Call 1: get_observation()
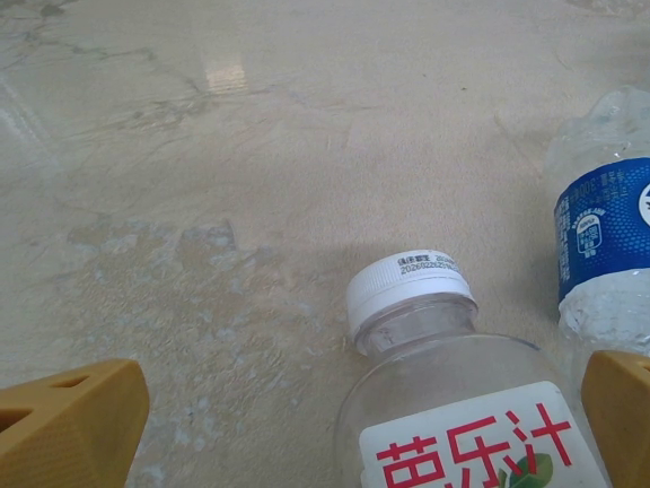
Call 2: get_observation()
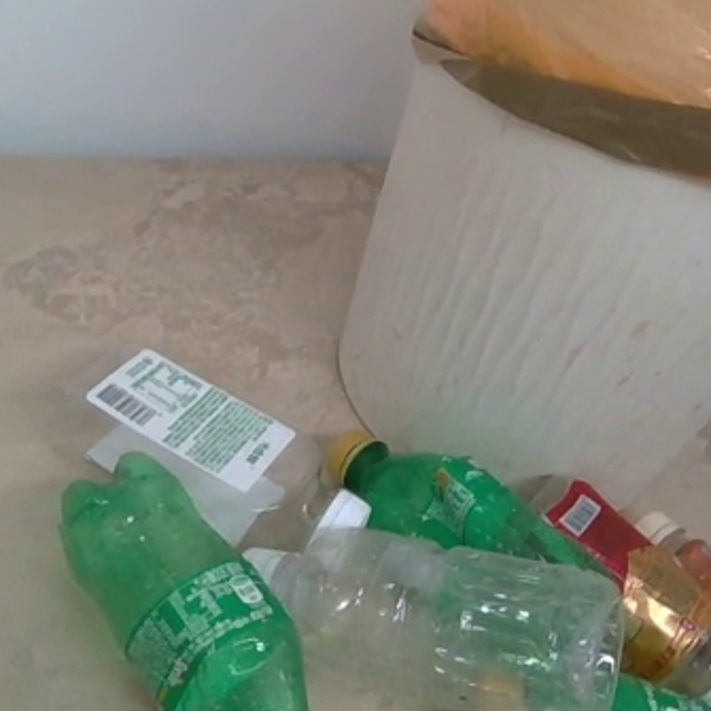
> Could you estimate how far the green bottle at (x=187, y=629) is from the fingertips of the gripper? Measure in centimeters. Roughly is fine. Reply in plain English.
Roughly 23 centimeters.
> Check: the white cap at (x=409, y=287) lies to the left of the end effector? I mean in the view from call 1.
no
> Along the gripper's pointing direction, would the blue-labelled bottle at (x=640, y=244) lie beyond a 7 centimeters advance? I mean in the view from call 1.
no
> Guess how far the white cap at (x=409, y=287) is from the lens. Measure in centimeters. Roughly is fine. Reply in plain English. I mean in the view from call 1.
Looks like 13 centimeters.
